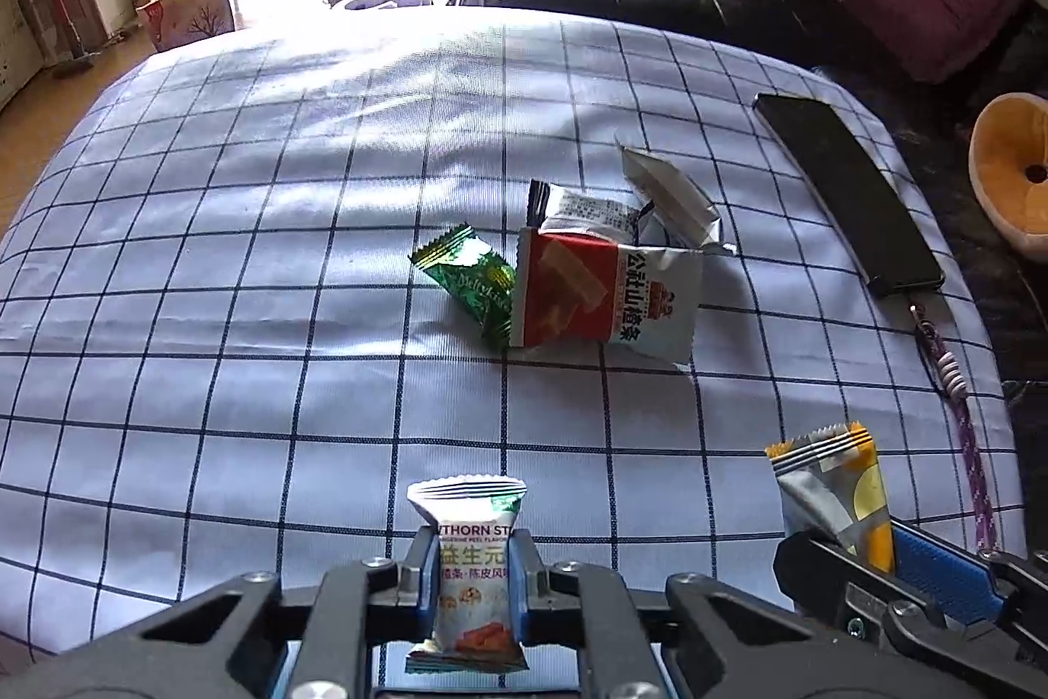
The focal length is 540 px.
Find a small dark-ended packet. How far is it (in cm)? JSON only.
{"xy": [582, 211], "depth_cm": 22.6}
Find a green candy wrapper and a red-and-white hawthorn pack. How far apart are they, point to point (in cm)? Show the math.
Green candy wrapper: pixel (470, 280), depth: about 21.9 cm
Red-and-white hawthorn pack: pixel (602, 291), depth: about 21.4 cm
Offset across the image: about 5.4 cm
Depth offset = 21.9 - 21.4 = 0.5 cm
Distance = sqrt(offset across the image^2 + depth offset^2) = sqrt(5.4^2 + 0.5^2) = 5.4 cm
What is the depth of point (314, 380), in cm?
21.5
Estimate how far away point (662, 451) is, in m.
0.209
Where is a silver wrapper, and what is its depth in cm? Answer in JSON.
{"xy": [667, 196], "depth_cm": 23.4}
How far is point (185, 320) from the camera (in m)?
0.224
